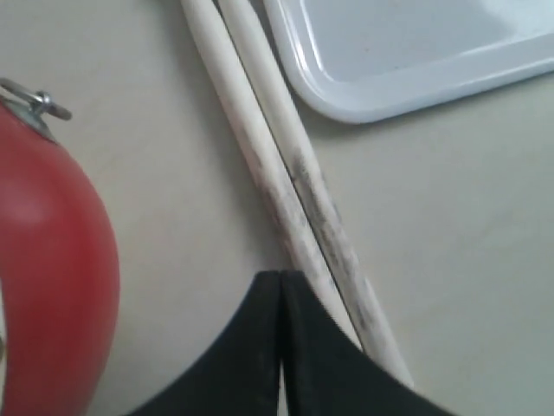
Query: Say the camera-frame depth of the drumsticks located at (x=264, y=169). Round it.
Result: Looks like 17 cm.
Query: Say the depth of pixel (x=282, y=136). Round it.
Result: Looks like 18 cm.
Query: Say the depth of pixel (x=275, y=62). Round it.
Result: Looks like 18 cm.
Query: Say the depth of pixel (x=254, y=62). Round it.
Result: Looks like 18 cm.
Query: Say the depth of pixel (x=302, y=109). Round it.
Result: Looks like 18 cm.
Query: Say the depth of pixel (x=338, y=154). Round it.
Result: Looks like 18 cm.
